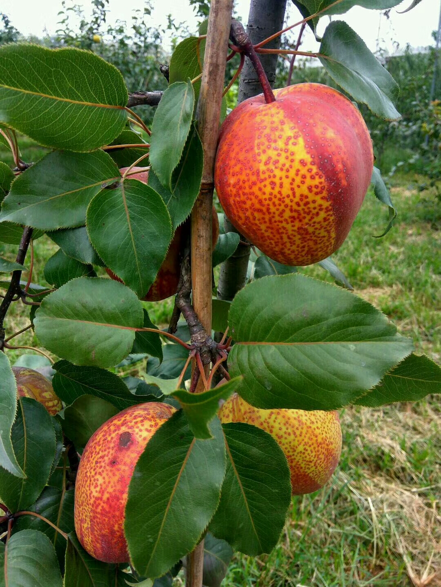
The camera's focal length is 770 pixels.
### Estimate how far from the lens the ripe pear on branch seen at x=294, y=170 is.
0.347 metres

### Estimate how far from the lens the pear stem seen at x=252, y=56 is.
0.375 metres

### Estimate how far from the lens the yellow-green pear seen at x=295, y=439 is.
0.432 metres

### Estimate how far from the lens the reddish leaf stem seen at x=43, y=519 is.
0.420 metres

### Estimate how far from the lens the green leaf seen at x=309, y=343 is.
0.345 metres

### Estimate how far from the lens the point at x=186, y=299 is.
0.406 metres

